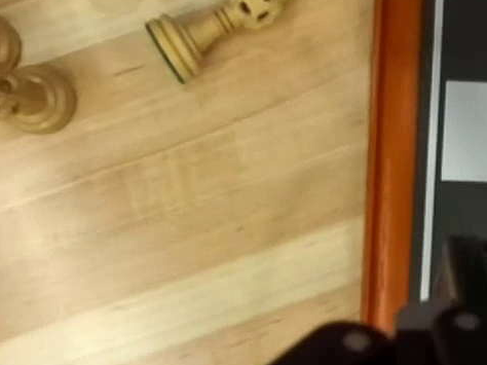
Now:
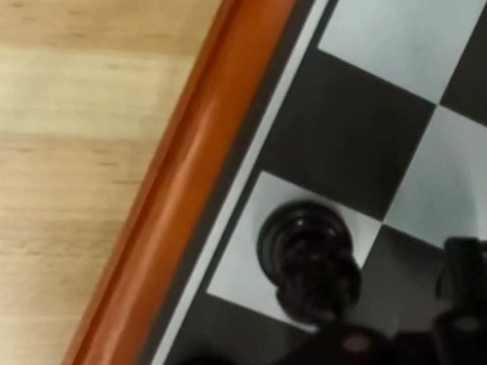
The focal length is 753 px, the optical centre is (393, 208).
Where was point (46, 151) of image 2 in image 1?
[290, 316]
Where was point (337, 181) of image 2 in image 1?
out of view
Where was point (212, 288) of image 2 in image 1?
out of view
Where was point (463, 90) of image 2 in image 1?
out of view
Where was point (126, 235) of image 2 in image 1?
hidden
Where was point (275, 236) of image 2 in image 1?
hidden
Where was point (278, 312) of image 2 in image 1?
out of view
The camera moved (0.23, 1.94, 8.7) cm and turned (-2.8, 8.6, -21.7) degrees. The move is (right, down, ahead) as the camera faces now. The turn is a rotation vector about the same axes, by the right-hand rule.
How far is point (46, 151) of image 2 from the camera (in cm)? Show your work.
Match in image 1: (290, 316)
Lens distortion: small
Without the rotation = (290, 316) rotated by (2.8, -8.6, 21.7) degrees = (148, 214)
Parallax in x = 148 - 46 = 102 px
Pixels from centre = 148 - 393 = -245 px
Depth = (focal length * move right - pixels from centre * move ahead) / parallax = (753 * 0.23 - (-245) * 8.7) / 102 = (173.19 - (-2131.5)) / 102 = 2304.69 / 102 = 22.6 cm
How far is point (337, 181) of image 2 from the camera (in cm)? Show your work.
Match in image 1: out of view, so can't triangulate
Depth by eye: about 22.8 cm
